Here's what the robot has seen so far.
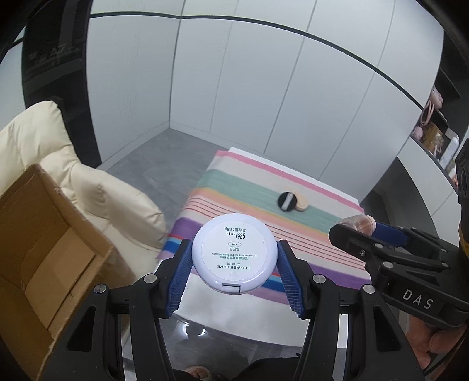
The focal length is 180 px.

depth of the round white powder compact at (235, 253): 10.8 cm
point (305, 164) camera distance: 124.8 cm
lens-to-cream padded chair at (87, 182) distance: 31.8 cm
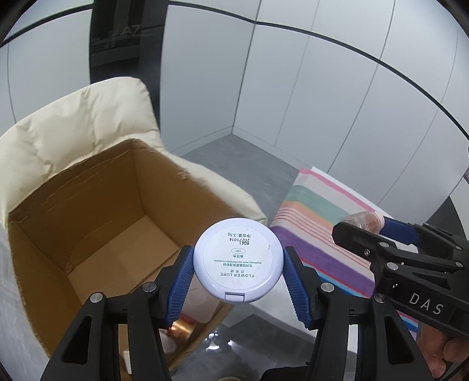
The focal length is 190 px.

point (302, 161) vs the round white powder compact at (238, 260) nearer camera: the round white powder compact at (238, 260)
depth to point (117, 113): 38.2 cm
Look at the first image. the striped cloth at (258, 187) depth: 51.0 cm
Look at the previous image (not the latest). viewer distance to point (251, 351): 54.7 cm
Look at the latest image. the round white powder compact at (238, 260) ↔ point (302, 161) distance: 141.5 cm
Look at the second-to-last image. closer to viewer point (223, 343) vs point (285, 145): point (223, 343)
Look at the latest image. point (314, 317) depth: 5.9 cm
